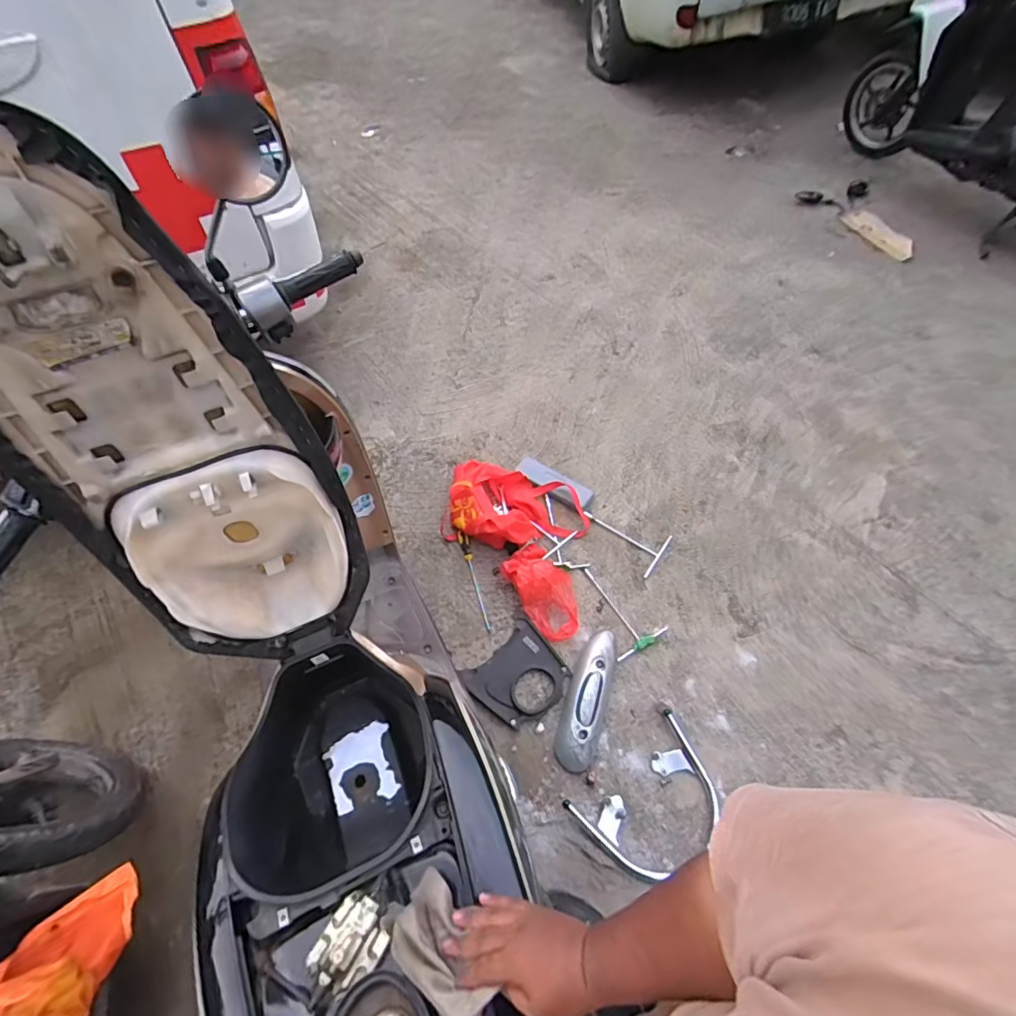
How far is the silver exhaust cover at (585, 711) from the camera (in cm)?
136.5
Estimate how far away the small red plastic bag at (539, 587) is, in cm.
150.1
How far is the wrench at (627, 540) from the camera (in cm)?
164.1
